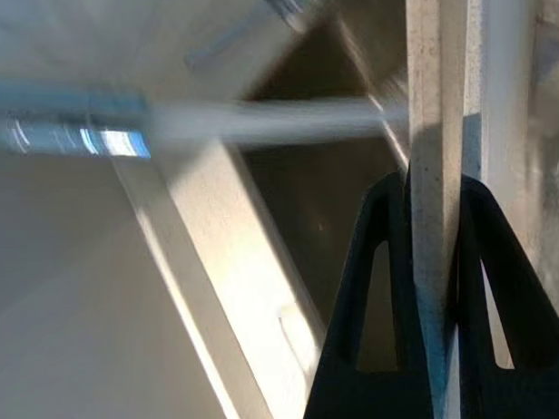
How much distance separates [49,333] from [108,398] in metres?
0.10

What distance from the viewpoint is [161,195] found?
2.801 feet

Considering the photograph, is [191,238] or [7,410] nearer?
[7,410]

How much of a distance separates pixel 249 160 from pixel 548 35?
0.34 meters

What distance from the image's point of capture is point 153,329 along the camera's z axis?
2.582 feet

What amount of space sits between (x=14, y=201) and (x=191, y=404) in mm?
332

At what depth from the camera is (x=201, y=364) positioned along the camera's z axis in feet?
2.62

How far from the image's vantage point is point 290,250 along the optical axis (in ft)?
2.13

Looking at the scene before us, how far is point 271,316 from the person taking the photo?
72.2 cm

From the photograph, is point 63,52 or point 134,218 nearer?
point 63,52

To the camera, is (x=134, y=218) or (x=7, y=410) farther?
(x=134, y=218)

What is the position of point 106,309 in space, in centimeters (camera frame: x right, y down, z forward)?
(-21.0, 12.5, 76.5)

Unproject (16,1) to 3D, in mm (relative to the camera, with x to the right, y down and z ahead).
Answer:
(-225, -181, 547)

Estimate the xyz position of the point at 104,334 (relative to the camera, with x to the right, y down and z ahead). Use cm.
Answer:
(-20.9, 15.2, 75.1)

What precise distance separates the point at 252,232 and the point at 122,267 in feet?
0.66

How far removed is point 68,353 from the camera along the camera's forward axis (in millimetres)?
723

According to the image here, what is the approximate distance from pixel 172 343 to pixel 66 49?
379 mm

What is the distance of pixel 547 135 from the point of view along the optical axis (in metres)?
0.56

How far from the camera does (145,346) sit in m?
0.77

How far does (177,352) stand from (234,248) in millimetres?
161

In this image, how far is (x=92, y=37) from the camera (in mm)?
645
